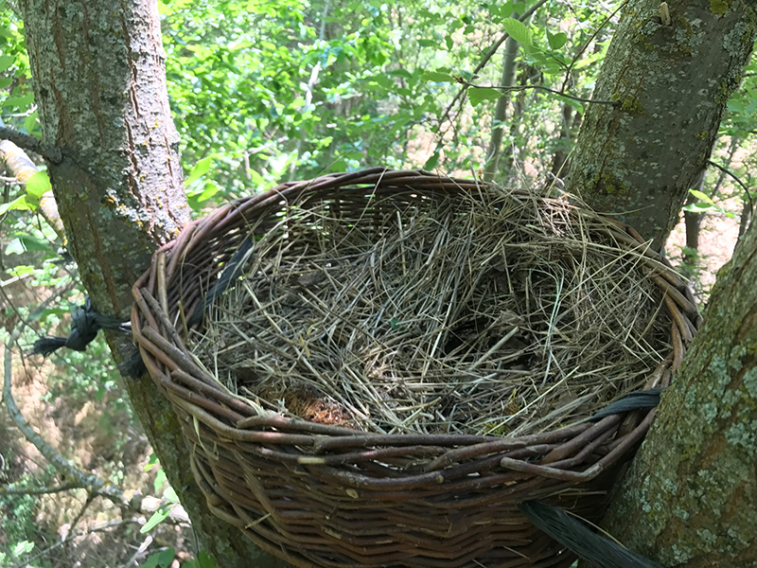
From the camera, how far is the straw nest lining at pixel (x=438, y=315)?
Approx. 19.0 inches
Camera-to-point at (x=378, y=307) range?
Approx. 19.6 inches
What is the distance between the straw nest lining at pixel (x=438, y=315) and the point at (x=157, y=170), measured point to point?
Approx. 8.6 inches
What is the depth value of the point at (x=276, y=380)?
Approx. 17.0 inches
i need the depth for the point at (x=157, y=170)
Approx. 16.9 inches
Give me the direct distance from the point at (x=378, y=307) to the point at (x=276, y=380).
Approx. 4.1 inches
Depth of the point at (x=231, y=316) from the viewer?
Approx. 18.5 inches
